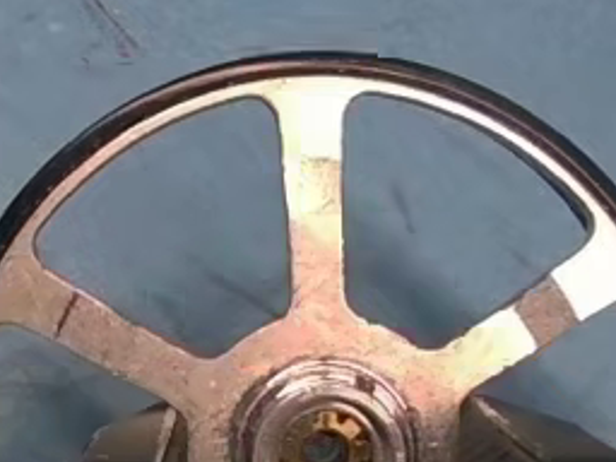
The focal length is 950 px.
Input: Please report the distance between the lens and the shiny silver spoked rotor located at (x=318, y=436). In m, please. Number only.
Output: 0.097
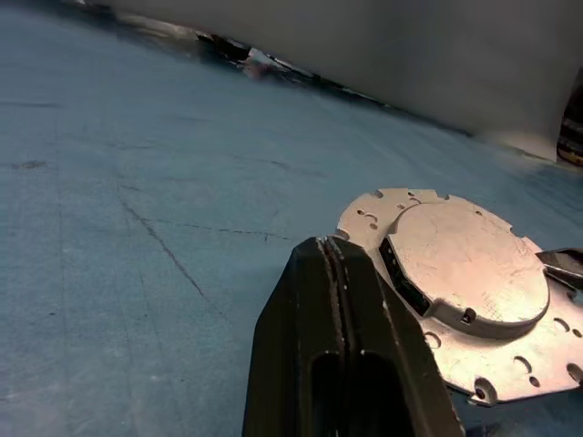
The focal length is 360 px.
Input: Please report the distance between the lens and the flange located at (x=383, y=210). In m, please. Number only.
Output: 0.129
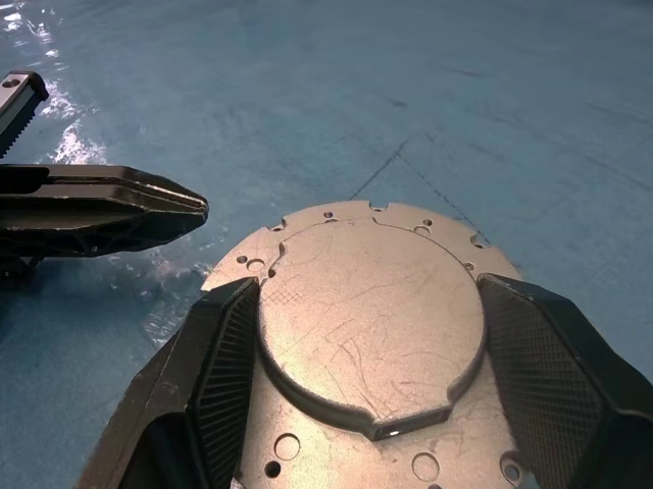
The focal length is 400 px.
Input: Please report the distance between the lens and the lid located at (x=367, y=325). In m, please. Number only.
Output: 0.093
